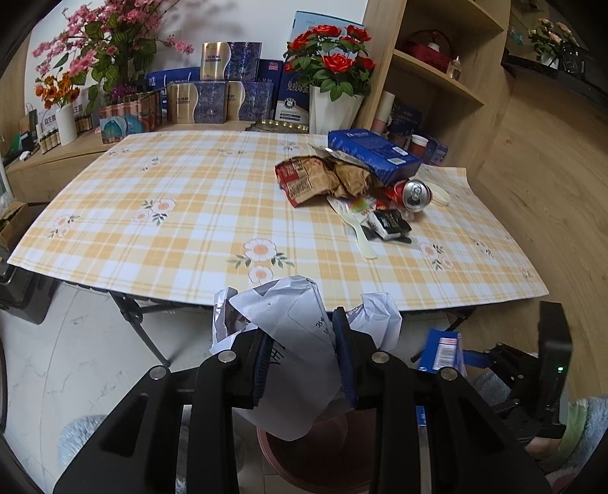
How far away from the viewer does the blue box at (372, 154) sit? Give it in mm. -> Roughly 343 millimetres.
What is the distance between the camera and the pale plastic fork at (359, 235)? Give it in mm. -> 331 millimetres, roughly.
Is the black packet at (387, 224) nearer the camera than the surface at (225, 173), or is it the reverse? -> the black packet at (387, 224)
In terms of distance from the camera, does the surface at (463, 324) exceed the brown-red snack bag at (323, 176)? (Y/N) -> Y.
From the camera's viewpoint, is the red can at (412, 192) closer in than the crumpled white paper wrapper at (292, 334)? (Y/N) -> N.
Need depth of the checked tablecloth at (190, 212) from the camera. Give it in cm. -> Approximately 30.3 centimetres.
